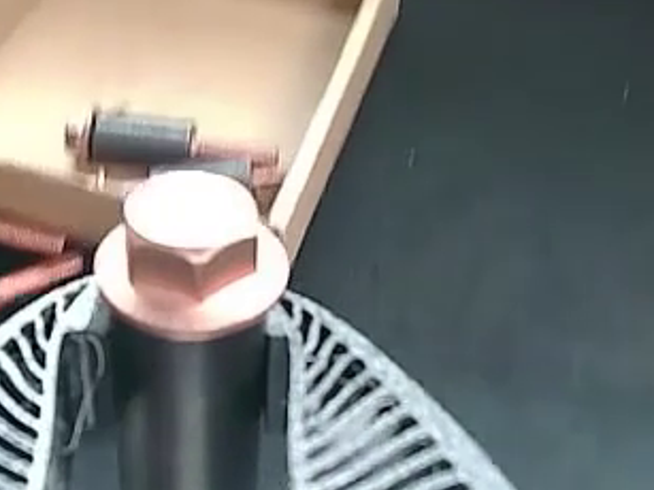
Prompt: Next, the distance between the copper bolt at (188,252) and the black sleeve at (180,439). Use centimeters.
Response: Somewhere around 2.8 cm.

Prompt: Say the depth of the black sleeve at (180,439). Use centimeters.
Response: It's roughly 12.5 cm from the lens.

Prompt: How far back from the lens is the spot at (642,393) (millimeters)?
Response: 331 mm from the camera.

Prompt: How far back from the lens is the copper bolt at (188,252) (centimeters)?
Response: Somewhere near 11.1 cm.

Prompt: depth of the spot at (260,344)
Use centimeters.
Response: The spot at (260,344) sits about 12.2 cm away.

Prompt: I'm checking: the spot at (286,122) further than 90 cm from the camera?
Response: No

